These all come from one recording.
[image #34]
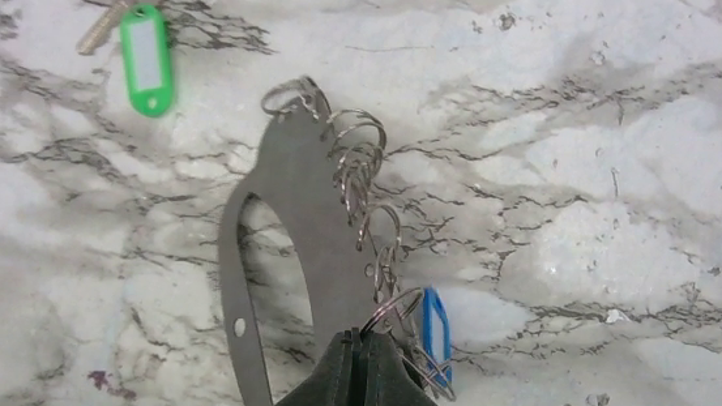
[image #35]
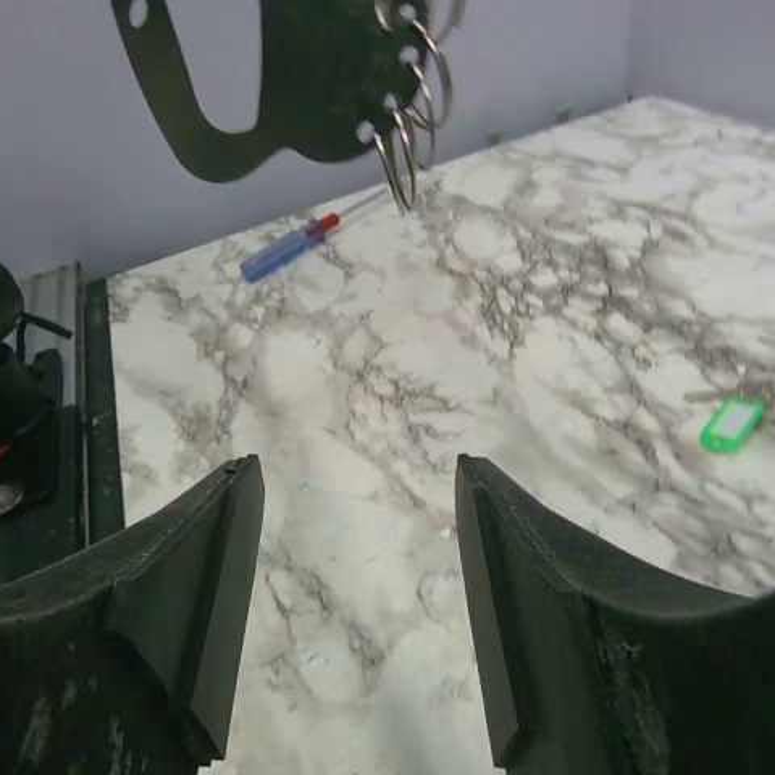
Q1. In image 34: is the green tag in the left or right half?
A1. left

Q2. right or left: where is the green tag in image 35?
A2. right

